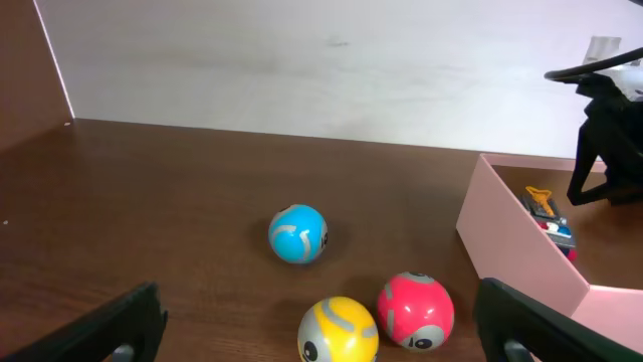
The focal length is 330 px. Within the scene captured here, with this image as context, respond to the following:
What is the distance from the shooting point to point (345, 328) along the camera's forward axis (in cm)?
22.3

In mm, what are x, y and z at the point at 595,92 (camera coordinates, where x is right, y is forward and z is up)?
(239, 283, 79)

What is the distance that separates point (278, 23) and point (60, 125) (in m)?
0.482

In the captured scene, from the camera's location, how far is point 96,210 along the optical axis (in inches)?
16.16

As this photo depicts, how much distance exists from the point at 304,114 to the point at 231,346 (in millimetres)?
448

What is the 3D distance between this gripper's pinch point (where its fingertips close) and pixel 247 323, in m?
0.216

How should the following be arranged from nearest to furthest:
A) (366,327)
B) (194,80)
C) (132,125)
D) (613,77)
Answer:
(366,327)
(613,77)
(194,80)
(132,125)

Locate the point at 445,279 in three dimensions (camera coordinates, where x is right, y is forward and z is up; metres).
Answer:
(0.127, 0.336, -0.100)

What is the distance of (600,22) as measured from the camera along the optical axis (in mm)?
499

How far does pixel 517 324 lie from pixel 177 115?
0.689 meters

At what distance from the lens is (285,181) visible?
0.492 m

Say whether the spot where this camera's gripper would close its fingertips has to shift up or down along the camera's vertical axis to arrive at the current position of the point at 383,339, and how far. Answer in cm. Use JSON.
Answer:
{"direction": "down", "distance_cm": 9.8}

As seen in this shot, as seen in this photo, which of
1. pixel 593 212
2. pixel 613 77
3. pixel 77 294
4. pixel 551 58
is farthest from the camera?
pixel 551 58

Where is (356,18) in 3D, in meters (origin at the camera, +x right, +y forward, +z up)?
(0.056, 0.536, 0.270)

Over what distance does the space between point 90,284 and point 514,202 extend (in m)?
0.403

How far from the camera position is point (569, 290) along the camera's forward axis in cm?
21.9

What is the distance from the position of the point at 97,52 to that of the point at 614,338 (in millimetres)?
810

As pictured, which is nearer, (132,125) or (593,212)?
(593,212)

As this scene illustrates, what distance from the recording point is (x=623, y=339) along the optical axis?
8.48 inches

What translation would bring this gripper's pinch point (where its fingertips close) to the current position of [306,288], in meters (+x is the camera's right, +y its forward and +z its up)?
(-0.014, 0.223, -0.070)

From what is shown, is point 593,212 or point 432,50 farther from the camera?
point 432,50

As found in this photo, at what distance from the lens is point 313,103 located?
612 millimetres

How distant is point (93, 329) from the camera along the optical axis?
0.220 feet

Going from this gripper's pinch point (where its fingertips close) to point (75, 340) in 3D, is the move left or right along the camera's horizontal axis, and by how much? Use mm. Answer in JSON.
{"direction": "left", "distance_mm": 47}

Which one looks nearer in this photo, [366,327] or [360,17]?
[366,327]

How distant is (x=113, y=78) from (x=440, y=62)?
61.5 centimetres

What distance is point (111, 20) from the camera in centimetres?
57.8
